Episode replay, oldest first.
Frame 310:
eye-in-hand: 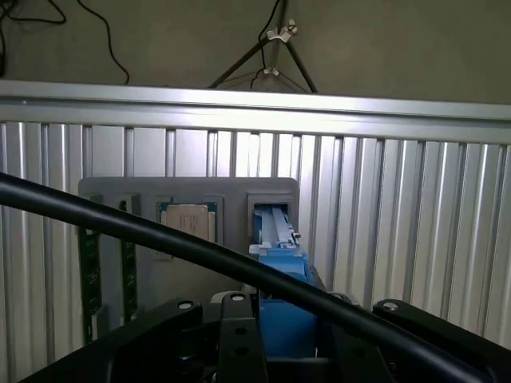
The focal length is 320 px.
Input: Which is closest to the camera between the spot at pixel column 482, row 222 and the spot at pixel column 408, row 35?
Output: spot at pixel column 482, row 222
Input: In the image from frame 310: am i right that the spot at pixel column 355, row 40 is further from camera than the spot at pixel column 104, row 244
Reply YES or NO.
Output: YES
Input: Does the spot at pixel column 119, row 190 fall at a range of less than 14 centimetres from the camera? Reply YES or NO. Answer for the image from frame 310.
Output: NO
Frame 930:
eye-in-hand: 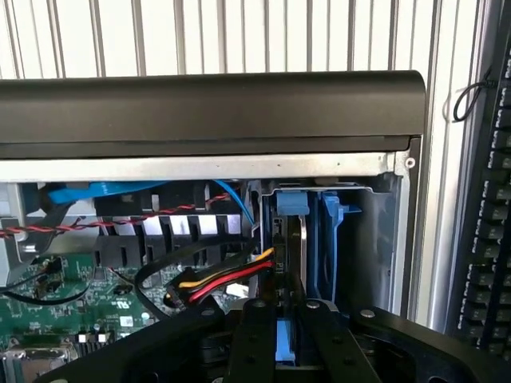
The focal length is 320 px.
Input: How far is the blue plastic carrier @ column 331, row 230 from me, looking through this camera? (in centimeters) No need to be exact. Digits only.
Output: 20
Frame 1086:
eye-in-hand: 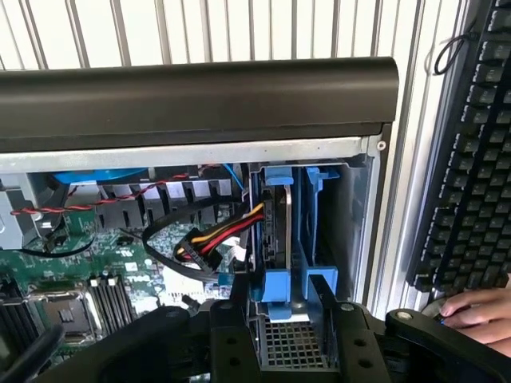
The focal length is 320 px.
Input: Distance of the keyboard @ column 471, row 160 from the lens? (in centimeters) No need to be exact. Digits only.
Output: 32
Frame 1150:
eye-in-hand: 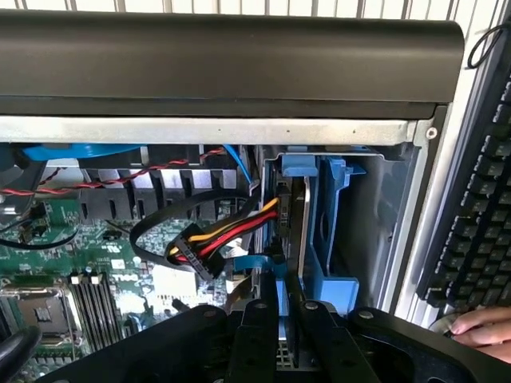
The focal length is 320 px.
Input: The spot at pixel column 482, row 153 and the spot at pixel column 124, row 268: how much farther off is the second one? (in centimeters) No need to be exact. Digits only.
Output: 5
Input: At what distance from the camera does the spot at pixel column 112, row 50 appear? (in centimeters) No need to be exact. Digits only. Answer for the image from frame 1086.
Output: 30
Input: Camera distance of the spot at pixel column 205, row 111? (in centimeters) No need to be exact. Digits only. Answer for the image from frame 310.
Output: 30
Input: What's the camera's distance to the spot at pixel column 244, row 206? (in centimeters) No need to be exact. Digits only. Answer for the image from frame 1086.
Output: 22
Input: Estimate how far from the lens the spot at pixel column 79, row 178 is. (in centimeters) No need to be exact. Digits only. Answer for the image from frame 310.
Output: 30
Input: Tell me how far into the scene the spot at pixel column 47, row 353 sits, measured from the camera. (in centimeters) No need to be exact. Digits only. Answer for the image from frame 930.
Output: 34
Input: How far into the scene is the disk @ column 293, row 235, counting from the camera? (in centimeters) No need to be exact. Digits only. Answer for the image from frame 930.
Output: 18
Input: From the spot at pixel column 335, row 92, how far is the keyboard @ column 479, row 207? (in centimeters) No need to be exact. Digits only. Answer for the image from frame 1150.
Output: 27
